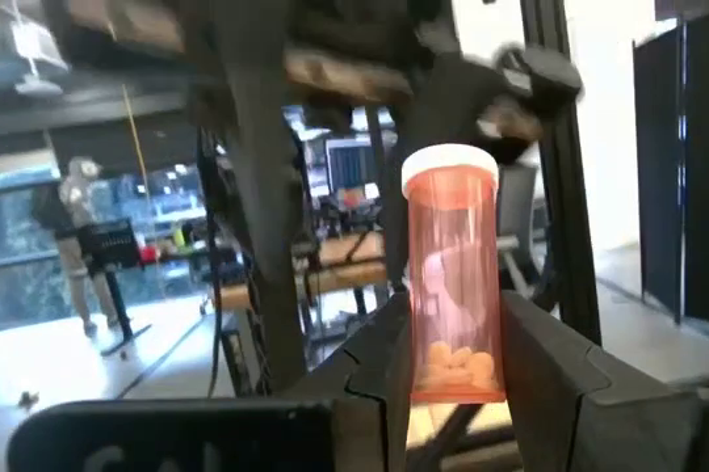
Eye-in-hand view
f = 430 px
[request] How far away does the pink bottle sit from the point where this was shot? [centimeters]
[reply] About 10.6 cm.
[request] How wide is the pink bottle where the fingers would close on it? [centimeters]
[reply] About 2.1 cm.
